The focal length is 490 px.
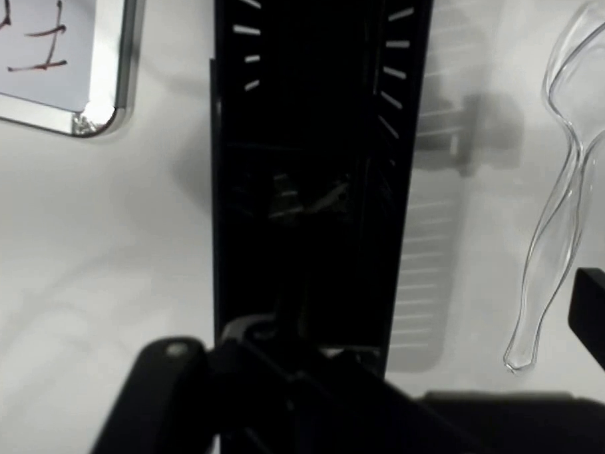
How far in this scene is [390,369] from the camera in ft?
0.998

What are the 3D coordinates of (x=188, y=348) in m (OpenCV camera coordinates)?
(-0.025, 0.027, 0.110)

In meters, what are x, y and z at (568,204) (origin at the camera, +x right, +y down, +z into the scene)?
(0.149, -0.012, 0.261)

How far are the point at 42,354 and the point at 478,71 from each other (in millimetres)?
304

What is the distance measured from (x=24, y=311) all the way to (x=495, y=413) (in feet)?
0.974

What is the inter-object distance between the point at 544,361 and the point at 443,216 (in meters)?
0.119

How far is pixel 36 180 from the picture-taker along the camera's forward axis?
0.278 meters

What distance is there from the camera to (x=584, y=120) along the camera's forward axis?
0.805 ft

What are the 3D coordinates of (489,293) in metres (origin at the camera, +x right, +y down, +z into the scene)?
(0.111, 0.040, 0.282)

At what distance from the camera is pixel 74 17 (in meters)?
0.245

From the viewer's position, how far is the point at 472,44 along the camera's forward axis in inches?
9.36

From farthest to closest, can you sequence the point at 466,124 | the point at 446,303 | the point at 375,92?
the point at 446,303, the point at 466,124, the point at 375,92

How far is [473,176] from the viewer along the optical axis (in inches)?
10.23

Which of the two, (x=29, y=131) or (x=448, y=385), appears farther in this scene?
(x=448, y=385)

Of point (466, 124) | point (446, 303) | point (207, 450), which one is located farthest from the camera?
point (446, 303)

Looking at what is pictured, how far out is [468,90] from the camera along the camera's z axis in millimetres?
245

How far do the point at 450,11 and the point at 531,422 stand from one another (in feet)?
0.680

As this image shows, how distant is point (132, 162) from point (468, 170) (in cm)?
18.1

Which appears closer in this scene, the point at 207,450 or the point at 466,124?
the point at 207,450

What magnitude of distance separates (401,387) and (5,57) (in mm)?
284

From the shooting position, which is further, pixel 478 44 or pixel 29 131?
pixel 29 131

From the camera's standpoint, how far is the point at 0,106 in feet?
0.858

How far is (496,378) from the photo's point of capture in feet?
0.988
